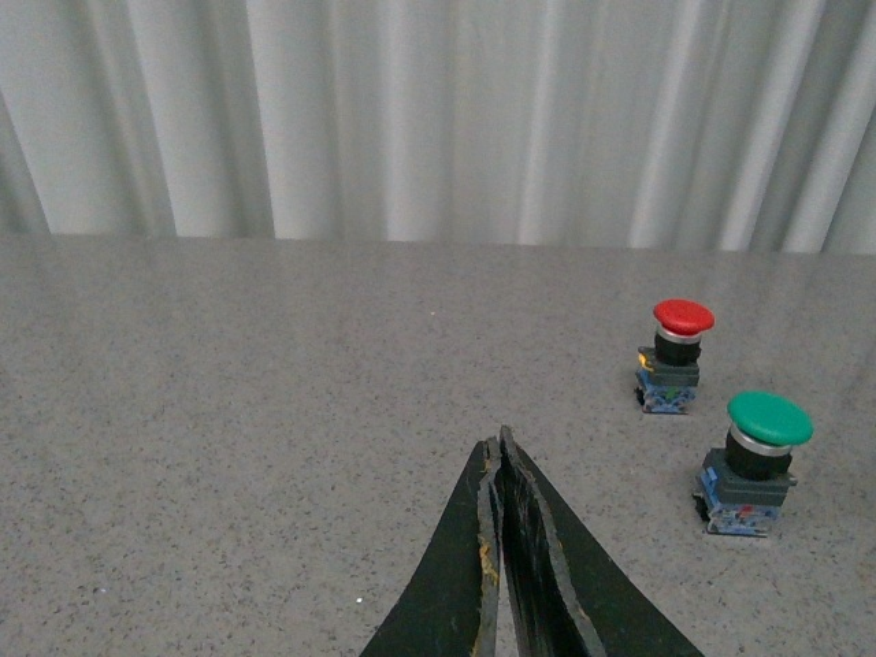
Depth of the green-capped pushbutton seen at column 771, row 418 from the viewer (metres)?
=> 0.266 m
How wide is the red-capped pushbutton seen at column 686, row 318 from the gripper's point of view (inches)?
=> 1.4 in
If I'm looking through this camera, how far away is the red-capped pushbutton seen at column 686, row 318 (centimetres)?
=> 35.5 cm
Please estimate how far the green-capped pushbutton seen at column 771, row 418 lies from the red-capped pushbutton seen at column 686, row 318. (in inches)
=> 4.0 in
